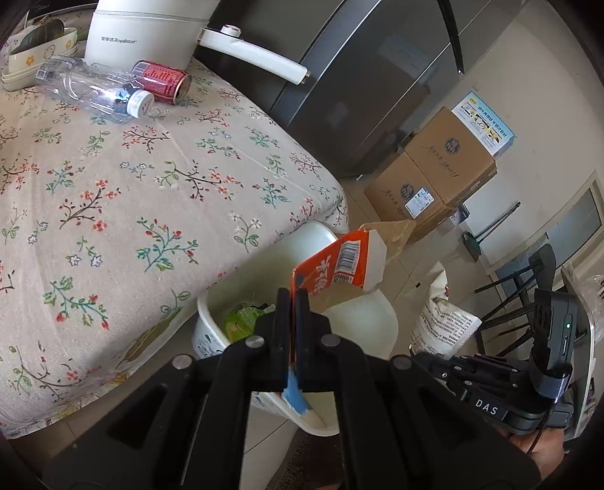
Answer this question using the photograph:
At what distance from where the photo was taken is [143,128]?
202mm

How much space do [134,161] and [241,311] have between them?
11.42 inches

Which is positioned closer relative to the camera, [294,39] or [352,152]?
[294,39]

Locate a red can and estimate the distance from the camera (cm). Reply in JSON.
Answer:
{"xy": [163, 80], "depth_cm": 21.2}

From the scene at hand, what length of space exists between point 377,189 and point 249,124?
86.5 centimetres

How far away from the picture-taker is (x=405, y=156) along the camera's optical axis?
90.8cm

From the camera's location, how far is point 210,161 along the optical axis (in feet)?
0.741

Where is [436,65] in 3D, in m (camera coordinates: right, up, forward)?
(0.493, 0.589, 0.508)

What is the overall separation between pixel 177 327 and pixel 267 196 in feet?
0.615

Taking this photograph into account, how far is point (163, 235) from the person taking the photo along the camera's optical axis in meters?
0.155

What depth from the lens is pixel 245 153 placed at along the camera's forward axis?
264 mm

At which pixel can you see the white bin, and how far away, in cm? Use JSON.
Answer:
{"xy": [211, 325], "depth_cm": 18.2}

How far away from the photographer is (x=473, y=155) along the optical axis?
668mm

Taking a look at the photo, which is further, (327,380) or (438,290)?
(438,290)

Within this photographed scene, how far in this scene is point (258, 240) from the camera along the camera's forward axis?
19.9 cm

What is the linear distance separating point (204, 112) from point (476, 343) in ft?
5.425

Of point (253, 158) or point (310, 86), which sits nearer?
point (253, 158)

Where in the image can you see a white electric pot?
(148, 29)

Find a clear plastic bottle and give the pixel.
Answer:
(94, 88)

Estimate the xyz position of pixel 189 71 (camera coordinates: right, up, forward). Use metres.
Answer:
(-0.204, 0.330, 0.338)

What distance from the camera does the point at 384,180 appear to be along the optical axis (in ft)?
3.295

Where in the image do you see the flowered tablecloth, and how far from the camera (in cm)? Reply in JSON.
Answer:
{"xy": [132, 195], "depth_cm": 15.6}

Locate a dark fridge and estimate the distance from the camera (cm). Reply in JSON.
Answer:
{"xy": [358, 75], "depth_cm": 41.9}
